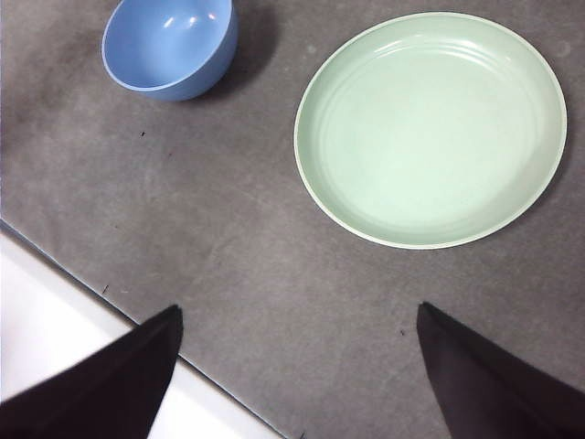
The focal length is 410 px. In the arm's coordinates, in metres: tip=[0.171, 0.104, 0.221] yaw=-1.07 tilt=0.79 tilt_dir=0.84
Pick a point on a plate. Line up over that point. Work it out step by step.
Plate: at (430, 128)
Spot straight below the gripper: (384, 352)
Error right in the picture ≈ 0.047 m
Error up in the picture ≈ 0.176 m
Picture right, in the arm's axes = (cos(yaw), sin(yaw)) = (cos(-1.07), sin(-1.07)) = (0.480, -0.877)
Picture up, in the arm's axes = (-sin(yaw), cos(yaw)) = (0.877, 0.480)
Move = error right * picture right + error up * picture up = 0.047 * (0.480, -0.877) + 0.176 * (0.877, 0.480) = (0.177, 0.043) m
Target = tip + move = (0.171, 0.104) + (0.177, 0.043) = (0.348, 0.147) m
Distance to move = sqrt(0.177^2 + 0.043^2) = 0.182 m
Lined up already (within 0.02 m)? 0.182 >= 0.02, so no
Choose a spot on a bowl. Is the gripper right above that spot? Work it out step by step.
Bowl: at (170, 46)
Spot straight below the gripper: (384, 352)
Error right in the picture ≈ -0.203 m
Error up in the picture ≈ 0.307 m
Picture right, in the arm's axes = (cos(yaw), sin(yaw)) = (cos(-1.07), sin(-1.07)) = (0.480, -0.877)
Picture up, in the arm's axes = (-sin(yaw), cos(yaw)) = (0.877, 0.480)
Move = error right * picture right + error up * picture up = -0.203 * (0.480, -0.877) + 0.307 * (0.877, 0.480) = (0.172, 0.325) m
Target = tip + move = (0.171, 0.104) + (0.172, 0.325) = (0.343, 0.429) m
Distance to move = sqrt(0.172^2 + 0.325^2) = 0.368 m
Lined up (within 0.02 m)? 0.368 >= 0.02, so no
